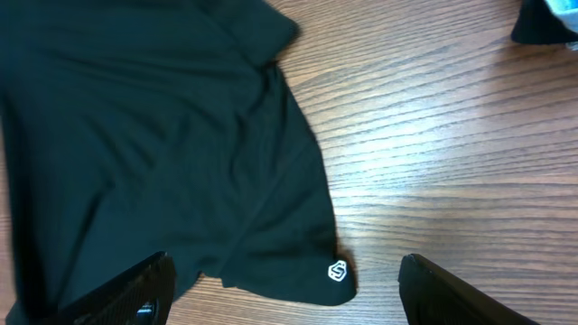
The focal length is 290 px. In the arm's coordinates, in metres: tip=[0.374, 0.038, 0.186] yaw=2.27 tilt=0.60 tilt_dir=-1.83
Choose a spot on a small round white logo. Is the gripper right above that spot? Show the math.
Small round white logo: pixel (338, 269)
Where the gripper would land: (362, 208)
Offset right in the picture ≈ -0.023 m
Offset up in the picture ≈ -0.058 m
Picture right, in the arm's axes = (cos(yaw), sin(yaw)) = (cos(2.27), sin(2.27)) = (-0.644, 0.765)
Picture up, in the arm's axes = (-sin(yaw), cos(yaw)) = (-0.765, -0.644)
Move = offset right · picture right + offset up · picture up = -0.023 · (-0.644, 0.765) + (-0.058) · (-0.765, -0.644) = (0.059, 0.020) m
New position = tip + move = (0.374, 0.038) + (0.059, 0.020) = (0.433, 0.058) m
Distance to move = √(0.059² + 0.020²) = 0.062 m
Lined up (within 0.02 m)? 0.062 ≥ 0.02, so no
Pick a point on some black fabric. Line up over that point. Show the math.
Black fabric: pixel (163, 154)
Where the gripper would land: (362, 208)
Offset right in the picture ≈ -0.241 m
Offset up in the picture ≈ 0.057 m
Picture right, in the arm's axes = (cos(yaw), sin(yaw)) = (cos(2.27), sin(2.27)) = (-0.644, 0.765)
Picture up, in the arm's axes = (-sin(yaw), cos(yaw)) = (-0.765, -0.644)
Move = offset right · picture right + offset up · picture up = -0.241 · (-0.644, 0.765) + 0.057 · (-0.765, -0.644) = (0.112, -0.221) m
New position = tip + move = (0.374, 0.038) + (0.112, -0.221) = (0.486, -0.183) m
Distance to move = √(0.112² + (-0.221)²) = 0.248 m
Lined up before the move (within 0.02 m)? 0.248 ≥ 0.02, so no
